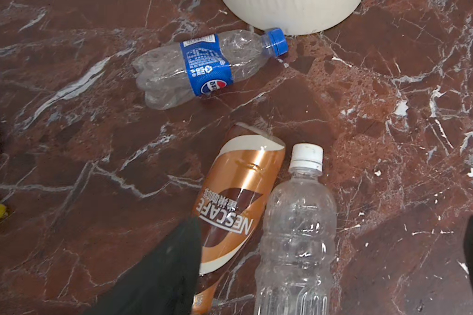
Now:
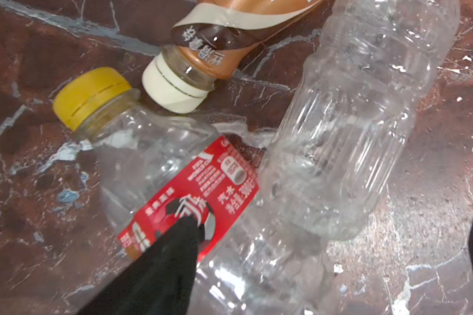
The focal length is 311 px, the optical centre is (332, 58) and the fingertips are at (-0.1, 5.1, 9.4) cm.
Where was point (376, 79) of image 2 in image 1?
[295, 268]
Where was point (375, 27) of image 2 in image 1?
[284, 237]
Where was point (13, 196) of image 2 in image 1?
out of view
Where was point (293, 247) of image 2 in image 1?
out of view
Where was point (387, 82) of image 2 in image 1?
[301, 267]
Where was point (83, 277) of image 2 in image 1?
out of view
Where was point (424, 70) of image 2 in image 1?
[320, 248]
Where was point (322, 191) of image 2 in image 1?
out of view
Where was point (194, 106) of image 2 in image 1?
out of view
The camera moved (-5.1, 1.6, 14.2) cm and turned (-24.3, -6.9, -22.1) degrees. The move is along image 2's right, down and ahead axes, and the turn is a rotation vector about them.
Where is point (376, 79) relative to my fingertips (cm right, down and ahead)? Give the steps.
Match in image 1: (295, 268)
Lens distortion: small, but non-square pixels can throw off triangulation
Depth ≈ 13.8 cm
Right of the camera = (x - centre x) · depth / focal length = (376 - 332) · 13.8 / 311 = 2.0 cm
Down from the camera = (y - centre y) · depth / focal length = (79 - 58) · 13.8 / 311 = 0.9 cm
From the fingertips = (right, down, depth) - fingertips = (2.0, 0.9, 13.8) - (-0.1, 5.1, 9.4) = (2.1, -4.2, 4.4) cm
Between the fingers? no
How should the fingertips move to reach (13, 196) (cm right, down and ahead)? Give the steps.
Match in image 1: out of view, so can't triangulate
Depth ≈ 17.7 cm
Right of the camera ≈ -18.2 cm
Down from the camera ≈ 7.4 cm
From the fingertips = (right, down, depth) - fingertips = (-18.2, 7.4, 17.7) - (-0.1, 5.1, 9.4) = (-18.1, 2.3, 8.3) cm
Between the fingers? no
